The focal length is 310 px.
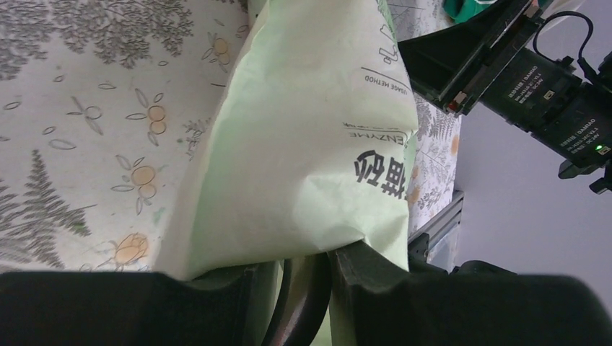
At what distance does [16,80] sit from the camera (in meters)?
0.131

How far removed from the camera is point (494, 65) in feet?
0.795

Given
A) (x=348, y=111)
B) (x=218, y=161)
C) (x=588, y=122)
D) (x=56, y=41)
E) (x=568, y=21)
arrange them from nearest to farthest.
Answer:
(x=218, y=161) → (x=348, y=111) → (x=56, y=41) → (x=588, y=122) → (x=568, y=21)

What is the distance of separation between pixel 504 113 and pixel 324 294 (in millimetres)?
250

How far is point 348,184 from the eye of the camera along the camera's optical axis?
3.67 inches

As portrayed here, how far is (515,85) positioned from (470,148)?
1.471 feet

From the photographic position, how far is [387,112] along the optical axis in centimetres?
11.0

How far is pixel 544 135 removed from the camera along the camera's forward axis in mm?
257

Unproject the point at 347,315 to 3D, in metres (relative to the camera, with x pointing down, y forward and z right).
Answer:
(0.030, 0.067, 0.009)

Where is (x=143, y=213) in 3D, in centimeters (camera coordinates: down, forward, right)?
(2.2, 18.1, -9.6)

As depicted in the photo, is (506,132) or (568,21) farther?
(506,132)

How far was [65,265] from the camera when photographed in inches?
6.15

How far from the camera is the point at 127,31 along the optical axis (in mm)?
158

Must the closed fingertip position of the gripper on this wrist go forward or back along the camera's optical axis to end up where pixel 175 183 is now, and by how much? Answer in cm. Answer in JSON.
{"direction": "forward", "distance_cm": 4.3}

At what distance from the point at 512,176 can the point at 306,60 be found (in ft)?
2.168

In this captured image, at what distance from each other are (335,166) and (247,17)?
163 millimetres

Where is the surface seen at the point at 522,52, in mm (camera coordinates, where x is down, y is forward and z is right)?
(-98, 240, 168)

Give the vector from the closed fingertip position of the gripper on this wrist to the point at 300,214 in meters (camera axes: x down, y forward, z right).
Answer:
(-0.008, -0.066, 0.000)

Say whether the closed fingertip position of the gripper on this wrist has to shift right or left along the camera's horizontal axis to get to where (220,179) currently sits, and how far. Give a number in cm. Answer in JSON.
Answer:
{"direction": "left", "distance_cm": 2.1}

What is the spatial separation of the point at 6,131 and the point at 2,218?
1.51 inches

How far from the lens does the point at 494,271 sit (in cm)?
41.1

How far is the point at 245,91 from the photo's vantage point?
0.097m

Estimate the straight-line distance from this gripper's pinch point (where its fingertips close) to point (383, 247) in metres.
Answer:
0.055

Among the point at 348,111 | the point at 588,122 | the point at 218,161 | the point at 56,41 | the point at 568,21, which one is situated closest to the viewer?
the point at 218,161

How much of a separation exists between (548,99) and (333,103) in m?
0.234

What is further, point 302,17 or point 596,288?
point 596,288

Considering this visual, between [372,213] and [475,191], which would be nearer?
[372,213]
